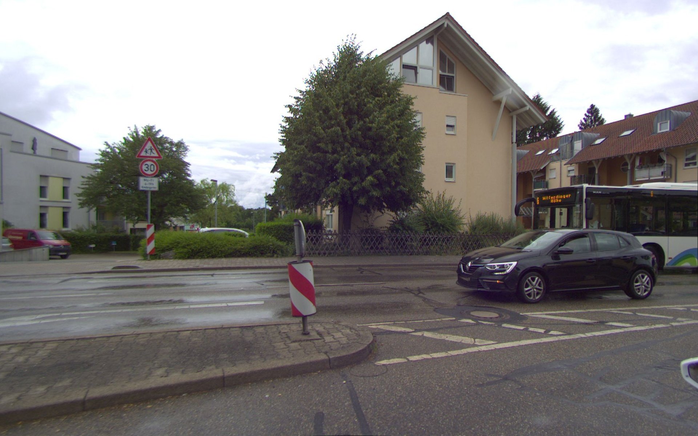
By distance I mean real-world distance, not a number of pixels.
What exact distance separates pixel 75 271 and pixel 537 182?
4652 centimetres

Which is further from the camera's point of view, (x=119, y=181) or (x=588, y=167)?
(x=588, y=167)

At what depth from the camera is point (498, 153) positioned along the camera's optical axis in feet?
77.5

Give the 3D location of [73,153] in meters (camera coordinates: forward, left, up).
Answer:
(38.70, 30.04, 6.94)

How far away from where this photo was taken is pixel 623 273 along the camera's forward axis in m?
7.38

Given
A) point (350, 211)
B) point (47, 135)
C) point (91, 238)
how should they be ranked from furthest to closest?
point (47, 135) > point (91, 238) > point (350, 211)

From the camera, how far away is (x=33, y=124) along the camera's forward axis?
34901 millimetres

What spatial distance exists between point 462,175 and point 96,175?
30799mm

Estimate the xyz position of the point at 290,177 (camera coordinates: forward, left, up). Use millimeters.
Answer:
(14248, 2438, 1662)

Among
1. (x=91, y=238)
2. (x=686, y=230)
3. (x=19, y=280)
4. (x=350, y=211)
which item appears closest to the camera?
(x=19, y=280)

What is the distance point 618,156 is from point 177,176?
45.1m

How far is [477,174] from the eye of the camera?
76.0ft

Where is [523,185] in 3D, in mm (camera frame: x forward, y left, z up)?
(49708, -23820, 4742)

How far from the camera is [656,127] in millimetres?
33627

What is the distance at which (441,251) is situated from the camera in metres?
15.8

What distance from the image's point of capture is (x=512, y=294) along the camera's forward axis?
756 centimetres

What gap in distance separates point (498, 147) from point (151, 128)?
107 ft

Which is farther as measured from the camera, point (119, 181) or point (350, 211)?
point (119, 181)

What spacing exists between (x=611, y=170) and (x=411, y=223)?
3340 centimetres

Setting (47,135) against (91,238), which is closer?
(91,238)

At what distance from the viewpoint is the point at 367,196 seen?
15.6m

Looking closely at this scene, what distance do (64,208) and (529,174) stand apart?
5477 centimetres

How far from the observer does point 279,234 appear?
51.2 ft
